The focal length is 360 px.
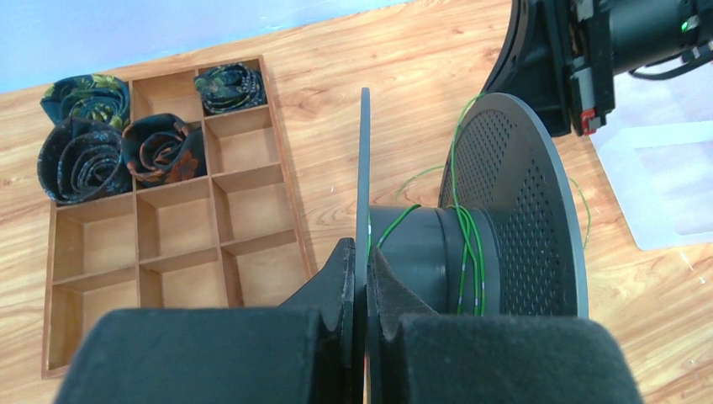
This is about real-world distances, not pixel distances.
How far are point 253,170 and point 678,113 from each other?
0.62m

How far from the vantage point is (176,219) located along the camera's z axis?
1.449 feet

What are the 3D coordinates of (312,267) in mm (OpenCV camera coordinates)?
(-60, 72, 428)

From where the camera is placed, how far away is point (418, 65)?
1.826ft

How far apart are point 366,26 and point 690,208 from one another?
1.742 feet

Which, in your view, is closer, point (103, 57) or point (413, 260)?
point (413, 260)

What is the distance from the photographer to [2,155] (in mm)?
471

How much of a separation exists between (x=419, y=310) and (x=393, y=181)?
40.1cm

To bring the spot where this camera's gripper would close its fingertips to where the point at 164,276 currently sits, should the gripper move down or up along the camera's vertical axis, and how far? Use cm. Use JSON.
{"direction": "down", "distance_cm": 6.3}

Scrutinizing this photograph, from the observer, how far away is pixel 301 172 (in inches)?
18.76

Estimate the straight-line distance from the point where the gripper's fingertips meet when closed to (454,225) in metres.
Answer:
0.05

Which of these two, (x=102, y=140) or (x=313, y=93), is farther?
(x=313, y=93)

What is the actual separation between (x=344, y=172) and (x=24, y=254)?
1.284 ft

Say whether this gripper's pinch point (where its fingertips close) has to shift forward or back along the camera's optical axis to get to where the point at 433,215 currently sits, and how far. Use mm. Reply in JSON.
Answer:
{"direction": "forward", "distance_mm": 30}

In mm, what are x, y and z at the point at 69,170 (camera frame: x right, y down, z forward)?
(-336, -40, 411)

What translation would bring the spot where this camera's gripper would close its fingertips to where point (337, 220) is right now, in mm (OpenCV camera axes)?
(-31, -1, 304)

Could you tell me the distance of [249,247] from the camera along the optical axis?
1.365 ft

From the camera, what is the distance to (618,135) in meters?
0.46

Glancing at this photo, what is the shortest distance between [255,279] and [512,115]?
1.140 feet

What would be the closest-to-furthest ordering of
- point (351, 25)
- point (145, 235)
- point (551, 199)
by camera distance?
point (551, 199) → point (145, 235) → point (351, 25)

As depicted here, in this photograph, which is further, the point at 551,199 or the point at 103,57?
the point at 103,57

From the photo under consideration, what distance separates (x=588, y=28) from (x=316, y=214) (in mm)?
336

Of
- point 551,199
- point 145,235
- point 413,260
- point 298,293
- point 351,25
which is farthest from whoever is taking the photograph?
point 351,25

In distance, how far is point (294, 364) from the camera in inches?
1.27

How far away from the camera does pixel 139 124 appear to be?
0.42m

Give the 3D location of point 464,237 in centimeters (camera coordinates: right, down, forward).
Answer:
(4.6, 1.5, 16.5)

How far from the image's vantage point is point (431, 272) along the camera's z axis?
159 mm
